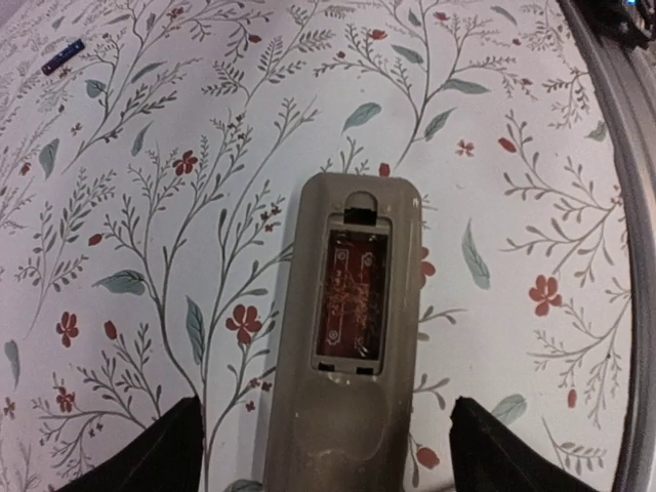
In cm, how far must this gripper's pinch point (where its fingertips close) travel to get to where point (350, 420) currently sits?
1.3

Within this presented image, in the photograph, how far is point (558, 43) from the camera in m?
0.20

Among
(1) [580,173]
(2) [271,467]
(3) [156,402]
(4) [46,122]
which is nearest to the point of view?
(2) [271,467]

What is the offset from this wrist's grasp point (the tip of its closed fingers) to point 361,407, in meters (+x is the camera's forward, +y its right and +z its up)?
(0.010, 0.011, -0.002)

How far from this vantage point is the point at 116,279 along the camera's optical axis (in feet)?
0.48

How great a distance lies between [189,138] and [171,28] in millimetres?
124

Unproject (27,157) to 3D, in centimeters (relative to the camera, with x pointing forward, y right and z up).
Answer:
(18.1, -21.3, 6.0)

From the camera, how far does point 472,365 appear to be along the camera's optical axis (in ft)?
0.41

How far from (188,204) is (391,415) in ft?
0.42

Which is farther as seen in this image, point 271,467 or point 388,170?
point 388,170

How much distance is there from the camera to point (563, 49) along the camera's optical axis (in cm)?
19.4

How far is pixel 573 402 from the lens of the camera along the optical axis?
0.12m

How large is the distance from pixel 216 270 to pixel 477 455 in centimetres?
12.1

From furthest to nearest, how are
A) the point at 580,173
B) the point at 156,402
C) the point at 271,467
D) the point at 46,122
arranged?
the point at 46,122 > the point at 580,173 > the point at 156,402 > the point at 271,467

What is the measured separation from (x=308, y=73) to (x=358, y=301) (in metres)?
0.14

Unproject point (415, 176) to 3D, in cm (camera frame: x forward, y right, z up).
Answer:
(15.7, 4.2, 3.0)

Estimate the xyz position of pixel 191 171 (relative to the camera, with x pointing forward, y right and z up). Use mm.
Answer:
(165, -68, 35)

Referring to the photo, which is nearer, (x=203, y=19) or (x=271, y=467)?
(x=271, y=467)

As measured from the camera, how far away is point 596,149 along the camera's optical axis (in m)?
0.16

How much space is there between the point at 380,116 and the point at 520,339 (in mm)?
126

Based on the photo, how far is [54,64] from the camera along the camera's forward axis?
21.1cm

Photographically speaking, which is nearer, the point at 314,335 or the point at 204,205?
the point at 314,335

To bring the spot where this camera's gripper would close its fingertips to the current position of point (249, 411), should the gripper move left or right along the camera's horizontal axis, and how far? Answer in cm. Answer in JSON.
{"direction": "left", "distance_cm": 3.0}

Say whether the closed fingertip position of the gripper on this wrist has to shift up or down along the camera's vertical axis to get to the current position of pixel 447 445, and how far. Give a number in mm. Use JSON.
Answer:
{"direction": "down", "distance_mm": 28}

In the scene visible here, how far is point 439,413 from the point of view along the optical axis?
0.12 m

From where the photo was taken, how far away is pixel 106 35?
0.738 ft

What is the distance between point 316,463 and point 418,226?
3.60 inches
